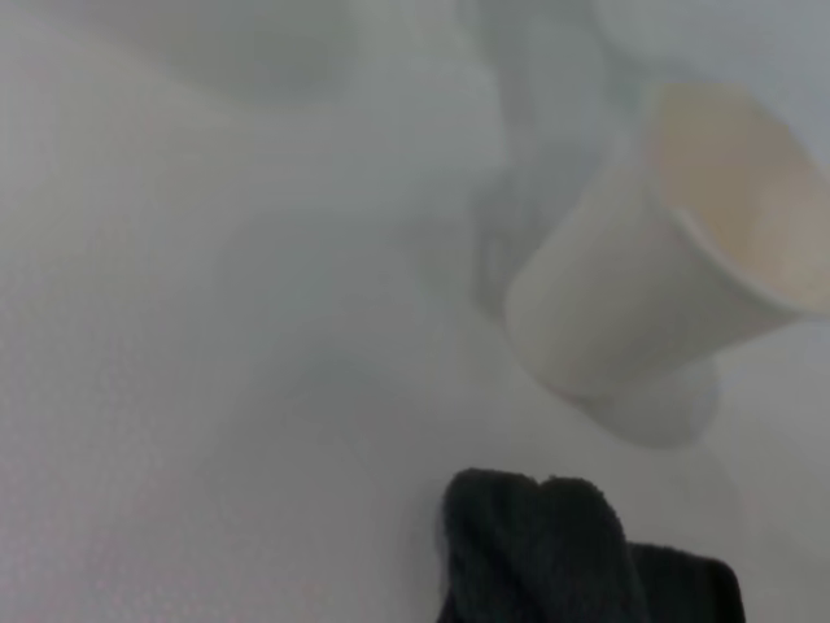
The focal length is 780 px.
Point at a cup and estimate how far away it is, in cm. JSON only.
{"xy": [690, 252], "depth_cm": 18.2}
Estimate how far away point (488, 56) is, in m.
0.32
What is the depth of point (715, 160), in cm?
22.5
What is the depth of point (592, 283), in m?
0.21
